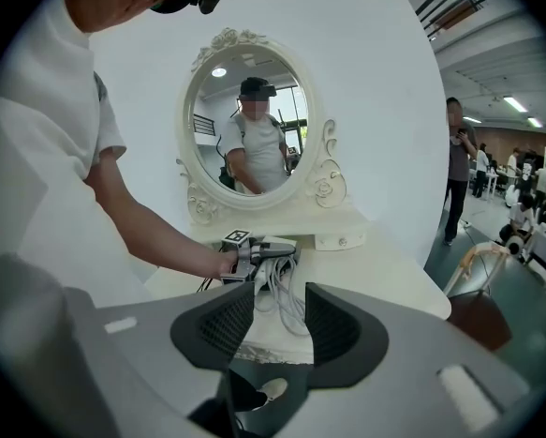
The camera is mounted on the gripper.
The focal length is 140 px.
Can you measure point (252, 227) to point (361, 131) (cm)? No need to be exact.
Answer: About 53 centimeters
Need the closer of point (333, 307) and point (252, 227) to the camera.
Answer: Point (333, 307)
How far back from the lens is point (408, 170) (cm)? No need to be exact.
Answer: About 38 centimeters
Depth estimate for point (162, 204), please. I need it in cm. No need to be exact.
Answer: About 68 centimeters
Kindly provide the distance between point (315, 309) and point (312, 183). I need it in cm. No need to be exact.
Answer: About 46 centimeters
